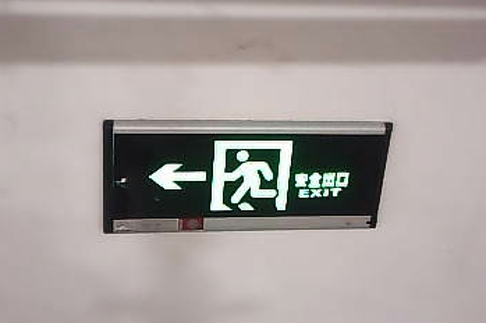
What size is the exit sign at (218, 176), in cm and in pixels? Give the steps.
Actual span ≈ 36.5 cm
Opposite edges: (105, 176), (382, 176)
Span in pixels = 382 - 105 = 277 px
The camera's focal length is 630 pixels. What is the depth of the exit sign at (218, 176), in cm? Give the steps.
Depth = focal length * actual span / span in pixels = 630 * 36.5 / 277 = 83.0 cm
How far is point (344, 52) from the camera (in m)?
0.76
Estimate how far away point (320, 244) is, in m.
0.88
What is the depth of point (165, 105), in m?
0.77
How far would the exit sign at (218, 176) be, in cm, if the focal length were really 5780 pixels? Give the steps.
Depth = focal length * actual span / span in pixels = 5780 * 36.5 / 277 = 761.6 cm
